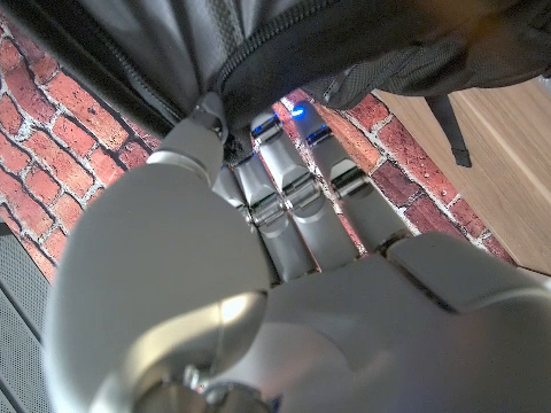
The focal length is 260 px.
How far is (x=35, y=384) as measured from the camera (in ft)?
3.410

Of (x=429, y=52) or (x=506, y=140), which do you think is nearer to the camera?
(x=429, y=52)

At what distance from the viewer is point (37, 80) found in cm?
57.3

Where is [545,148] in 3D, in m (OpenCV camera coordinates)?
(0.311, -0.061, 0.298)

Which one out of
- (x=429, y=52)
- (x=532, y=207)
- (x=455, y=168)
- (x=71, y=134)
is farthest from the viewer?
(x=71, y=134)

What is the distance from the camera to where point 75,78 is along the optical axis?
55.9cm

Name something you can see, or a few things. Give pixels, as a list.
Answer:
- backpack [371,46]

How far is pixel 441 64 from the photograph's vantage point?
0.177m

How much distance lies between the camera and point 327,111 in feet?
1.780

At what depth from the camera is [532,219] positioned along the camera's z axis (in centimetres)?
38.9

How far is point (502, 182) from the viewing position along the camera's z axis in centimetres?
39.3

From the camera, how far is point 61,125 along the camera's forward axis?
577 millimetres

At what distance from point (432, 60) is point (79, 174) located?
0.699 m

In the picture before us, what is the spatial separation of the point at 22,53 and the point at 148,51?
0.795 meters

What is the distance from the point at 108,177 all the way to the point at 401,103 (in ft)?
2.092

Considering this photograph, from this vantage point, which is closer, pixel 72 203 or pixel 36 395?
pixel 72 203

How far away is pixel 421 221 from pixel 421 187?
6.5 cm

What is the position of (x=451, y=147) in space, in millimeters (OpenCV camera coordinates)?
(290, -89, 427)
